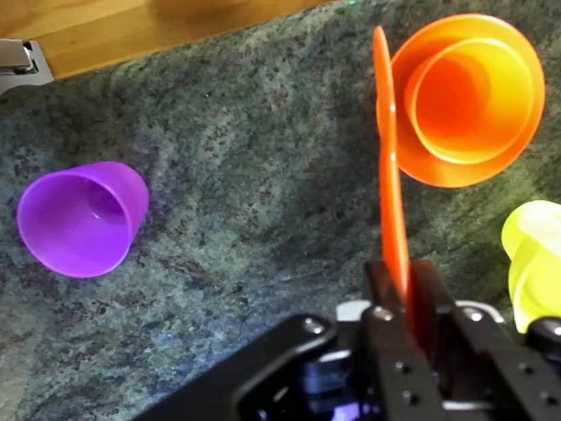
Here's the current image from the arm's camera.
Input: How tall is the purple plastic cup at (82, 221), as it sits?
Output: 8.4 cm
